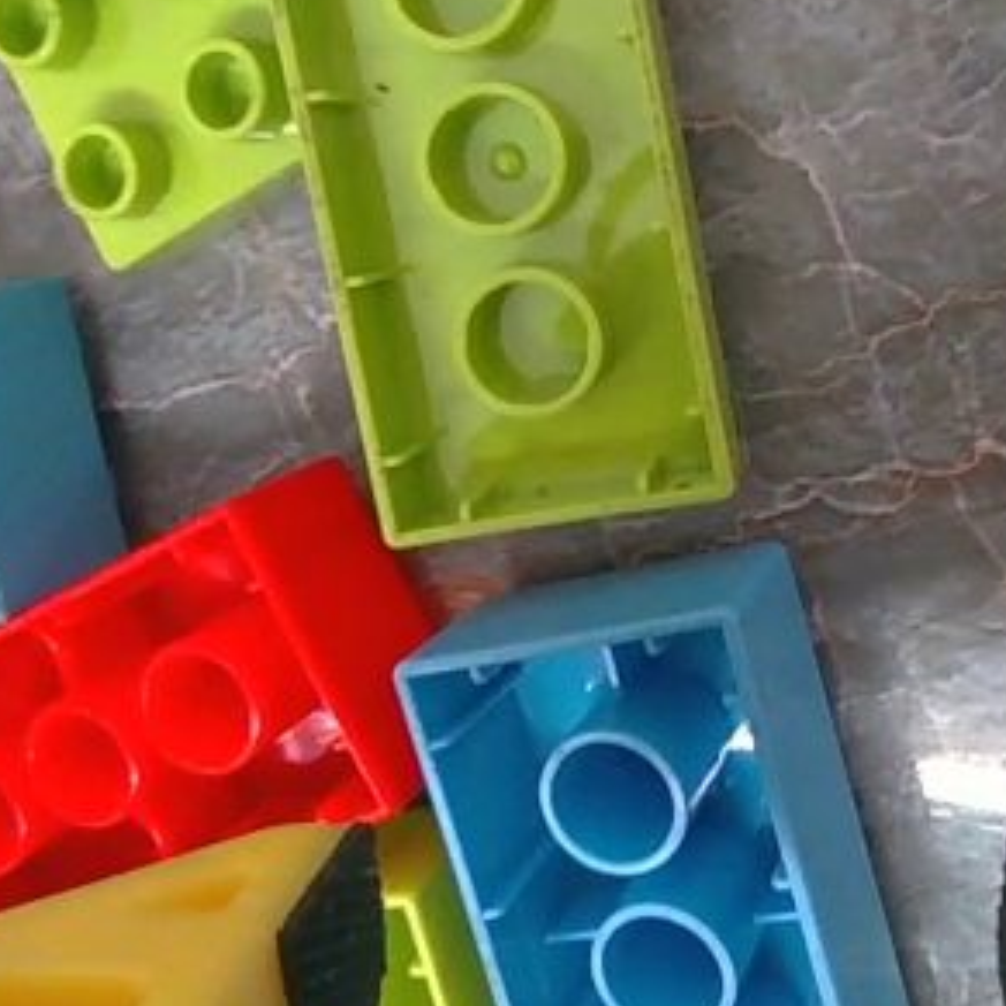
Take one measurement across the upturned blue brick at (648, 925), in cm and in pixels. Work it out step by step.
Actual size: about 3.5 cm
Edges: (485, 969), (869, 866)
Size in the image = sqrt((869 - 485)^2 + (969 - 866)^2) = 398 px
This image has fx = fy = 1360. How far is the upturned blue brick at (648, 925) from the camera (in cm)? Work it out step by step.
Depth = focal length * actual size / size in the image = 1360 * 3.5 / 398 = 12.0 cm
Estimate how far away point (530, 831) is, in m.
0.125
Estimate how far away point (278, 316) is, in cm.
14.0
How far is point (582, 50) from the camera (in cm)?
11.5
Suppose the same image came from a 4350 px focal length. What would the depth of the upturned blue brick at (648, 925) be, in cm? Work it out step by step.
Depth = focal length * actual size / size in the image = 4350 * 3.5 / 398 = 38.3 cm
